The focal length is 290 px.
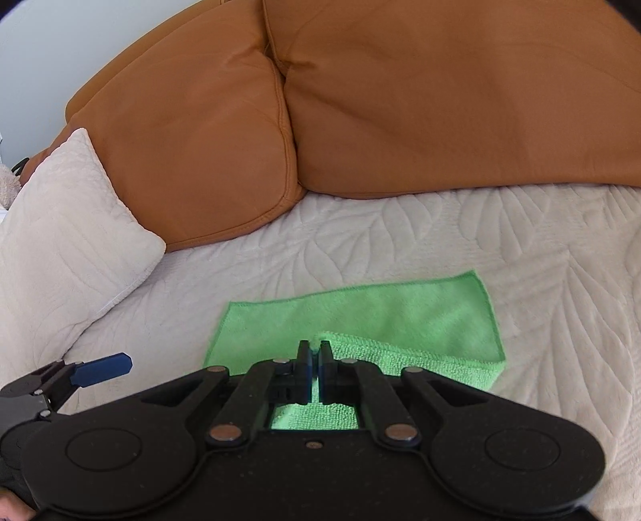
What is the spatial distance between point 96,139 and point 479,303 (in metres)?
0.688

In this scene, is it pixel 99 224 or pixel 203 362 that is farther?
pixel 99 224

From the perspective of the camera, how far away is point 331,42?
292mm

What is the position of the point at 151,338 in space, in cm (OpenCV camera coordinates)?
(-18.8, 7.0, 30.2)

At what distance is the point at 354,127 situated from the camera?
0.326m

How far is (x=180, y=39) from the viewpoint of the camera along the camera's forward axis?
0.344 m

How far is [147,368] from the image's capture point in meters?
0.272

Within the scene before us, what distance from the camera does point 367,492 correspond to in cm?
4.1

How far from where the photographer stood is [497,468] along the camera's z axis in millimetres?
40

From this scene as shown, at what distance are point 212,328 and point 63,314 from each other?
23.7 centimetres

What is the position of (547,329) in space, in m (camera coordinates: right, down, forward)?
(0.178, 0.040, 0.175)

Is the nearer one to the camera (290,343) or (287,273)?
(290,343)

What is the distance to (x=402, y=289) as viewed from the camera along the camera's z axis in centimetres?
24.2

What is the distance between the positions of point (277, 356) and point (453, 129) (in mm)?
300

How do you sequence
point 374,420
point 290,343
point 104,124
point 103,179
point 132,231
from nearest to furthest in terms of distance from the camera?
point 374,420
point 290,343
point 132,231
point 103,179
point 104,124

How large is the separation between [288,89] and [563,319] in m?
0.413

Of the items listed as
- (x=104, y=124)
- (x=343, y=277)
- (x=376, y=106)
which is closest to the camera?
(x=343, y=277)

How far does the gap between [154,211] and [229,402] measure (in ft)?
1.315

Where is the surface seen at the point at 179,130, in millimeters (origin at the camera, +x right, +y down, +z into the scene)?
(-191, -207, 355)

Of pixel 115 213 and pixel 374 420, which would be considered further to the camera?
pixel 115 213

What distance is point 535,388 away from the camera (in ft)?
0.503

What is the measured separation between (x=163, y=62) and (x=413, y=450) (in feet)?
1.867

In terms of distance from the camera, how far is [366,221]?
1.052ft
